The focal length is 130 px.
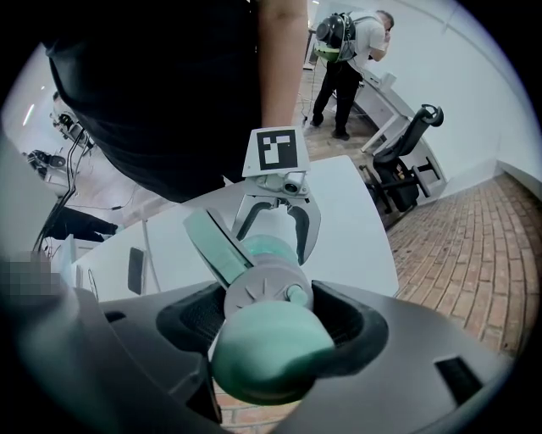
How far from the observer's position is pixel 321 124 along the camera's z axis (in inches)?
59.19

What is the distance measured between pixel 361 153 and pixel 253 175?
2042 mm

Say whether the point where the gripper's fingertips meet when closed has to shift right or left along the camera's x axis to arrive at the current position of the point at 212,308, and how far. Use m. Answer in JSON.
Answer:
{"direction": "left", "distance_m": 0.035}

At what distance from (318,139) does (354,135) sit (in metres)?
0.695

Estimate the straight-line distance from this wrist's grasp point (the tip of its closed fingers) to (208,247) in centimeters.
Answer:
5.7

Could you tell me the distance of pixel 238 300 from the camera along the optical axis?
0.085m

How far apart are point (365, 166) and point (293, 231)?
163.1cm

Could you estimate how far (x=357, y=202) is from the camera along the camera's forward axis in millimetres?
407

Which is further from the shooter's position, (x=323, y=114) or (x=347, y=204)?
(x=323, y=114)

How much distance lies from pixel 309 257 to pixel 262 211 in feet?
0.636

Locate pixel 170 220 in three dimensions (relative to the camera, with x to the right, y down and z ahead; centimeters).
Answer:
(-30.9, 0.0, 35.0)

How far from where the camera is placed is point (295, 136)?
151 mm

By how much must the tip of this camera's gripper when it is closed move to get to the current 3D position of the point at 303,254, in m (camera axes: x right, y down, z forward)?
(0.064, 0.001, 0.090)

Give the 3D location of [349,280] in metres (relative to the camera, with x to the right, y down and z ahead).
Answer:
(0.262, 0.194, 0.349)

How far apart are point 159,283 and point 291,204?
1.493 feet

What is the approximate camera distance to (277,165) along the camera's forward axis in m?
0.165

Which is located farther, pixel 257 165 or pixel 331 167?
pixel 331 167

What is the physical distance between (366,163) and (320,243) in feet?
5.883

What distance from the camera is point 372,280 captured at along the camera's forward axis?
351 millimetres

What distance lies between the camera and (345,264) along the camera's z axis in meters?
0.359

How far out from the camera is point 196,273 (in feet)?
1.072

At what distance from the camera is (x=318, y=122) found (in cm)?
144.9

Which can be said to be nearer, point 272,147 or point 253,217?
point 272,147

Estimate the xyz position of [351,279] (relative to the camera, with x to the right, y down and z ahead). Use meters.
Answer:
(0.273, 0.190, 0.350)

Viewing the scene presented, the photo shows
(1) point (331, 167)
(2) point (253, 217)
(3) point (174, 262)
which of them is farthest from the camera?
(1) point (331, 167)

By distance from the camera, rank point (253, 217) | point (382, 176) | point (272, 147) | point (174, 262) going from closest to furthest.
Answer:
point (272, 147), point (253, 217), point (174, 262), point (382, 176)

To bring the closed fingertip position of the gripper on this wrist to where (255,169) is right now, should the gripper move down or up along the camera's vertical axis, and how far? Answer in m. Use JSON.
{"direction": "up", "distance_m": 0.123}
